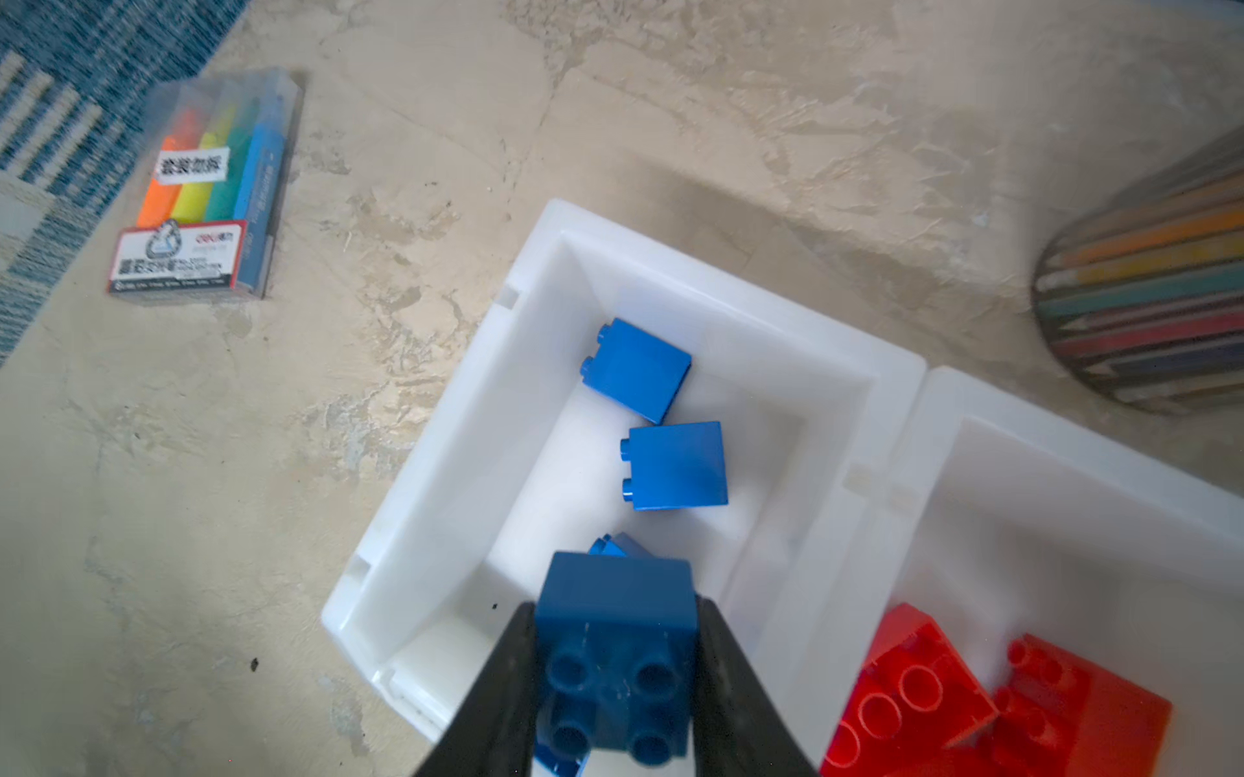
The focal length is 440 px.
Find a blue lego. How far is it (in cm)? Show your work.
Location: (637, 368)
Opposite edges: (597, 350), (677, 391)
Apparent size = sqrt((677 - 597)^2 + (391 - 350)^2) = 90 px
Real size ≈ 3.9 cm
Depth = focal length * real size / apparent size = 440 * 3.9 / 90 = 19.1 cm
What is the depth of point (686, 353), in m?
0.190
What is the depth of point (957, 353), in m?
0.188
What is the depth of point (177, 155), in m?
0.267
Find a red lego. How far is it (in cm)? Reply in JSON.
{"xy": [917, 705], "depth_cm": 14.6}
